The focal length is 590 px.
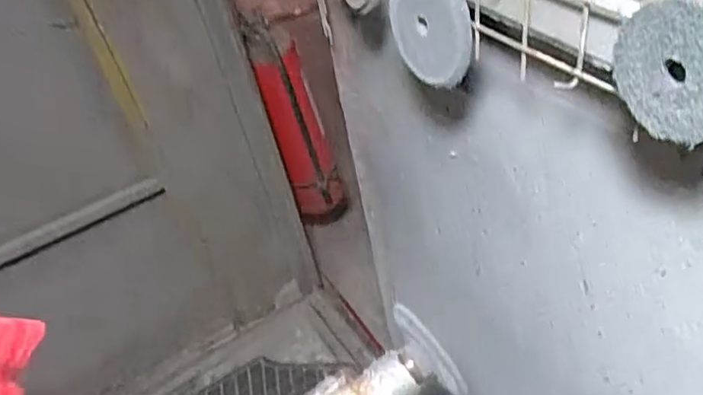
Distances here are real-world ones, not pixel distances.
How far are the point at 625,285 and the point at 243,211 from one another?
1080 mm

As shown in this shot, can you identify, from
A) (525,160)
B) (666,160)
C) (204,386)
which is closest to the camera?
(666,160)

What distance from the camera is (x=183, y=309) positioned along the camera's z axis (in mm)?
1609

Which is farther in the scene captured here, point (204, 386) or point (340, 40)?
point (204, 386)

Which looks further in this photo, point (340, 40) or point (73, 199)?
point (73, 199)

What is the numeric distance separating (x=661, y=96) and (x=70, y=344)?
5.167 ft

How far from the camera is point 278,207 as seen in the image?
1.543 meters

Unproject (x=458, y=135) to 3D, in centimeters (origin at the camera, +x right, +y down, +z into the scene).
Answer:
(12.8, -7.4, 68.2)

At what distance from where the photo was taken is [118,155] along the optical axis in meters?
1.283

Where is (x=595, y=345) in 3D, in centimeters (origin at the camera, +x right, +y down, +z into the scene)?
(27.2, 16.5, 62.0)

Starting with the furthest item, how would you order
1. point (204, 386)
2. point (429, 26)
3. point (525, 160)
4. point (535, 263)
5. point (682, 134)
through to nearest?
point (204, 386)
point (535, 263)
point (525, 160)
point (429, 26)
point (682, 134)

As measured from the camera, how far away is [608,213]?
1.710 ft

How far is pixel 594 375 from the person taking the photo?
0.636 meters

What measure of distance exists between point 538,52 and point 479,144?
0.764ft

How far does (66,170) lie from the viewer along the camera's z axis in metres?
1.224

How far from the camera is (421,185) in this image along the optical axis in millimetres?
820

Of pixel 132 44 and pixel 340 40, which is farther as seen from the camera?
pixel 132 44

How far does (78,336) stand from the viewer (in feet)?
5.186

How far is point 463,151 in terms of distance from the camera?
2.266ft

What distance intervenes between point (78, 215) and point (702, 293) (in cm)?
116.4

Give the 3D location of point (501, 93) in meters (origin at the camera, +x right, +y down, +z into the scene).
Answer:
(0.146, -0.101, 0.550)

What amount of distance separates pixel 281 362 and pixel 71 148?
28.67 inches

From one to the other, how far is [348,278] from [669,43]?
5.979 feet
